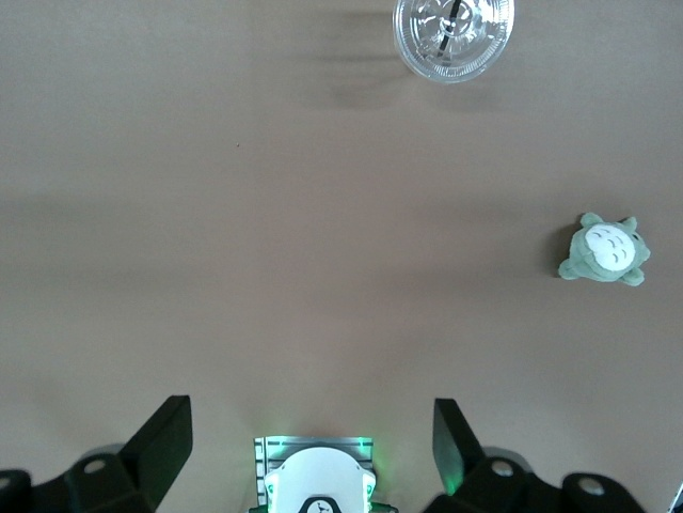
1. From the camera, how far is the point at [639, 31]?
In camera coordinates, the point at [639, 31] has a depth of 47.3 cm.
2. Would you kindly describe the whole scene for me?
A plain, light greyish-beige surface fills most of the view, with a clear round container at the top and a small grey-green plush toy with a white belly on the right. Along the bottom edge are two black gripper fingers, with a white device glowing green between them.
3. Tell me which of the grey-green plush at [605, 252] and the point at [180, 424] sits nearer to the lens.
Of the point at [180, 424] and the grey-green plush at [605, 252], the one nearer the lens is the point at [180, 424].
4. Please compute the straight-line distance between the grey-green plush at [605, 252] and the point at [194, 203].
distance from the grey-green plush at [605, 252] to the point at [194, 203] is roughly 51.9 cm
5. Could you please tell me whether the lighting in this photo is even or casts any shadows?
The lighting is fairly soft, with some blurry shadows falling across the surface.
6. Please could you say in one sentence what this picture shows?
It shows a robot gripper's view of a mostly empty pale surface with a small plush toy and a clear round container on it.
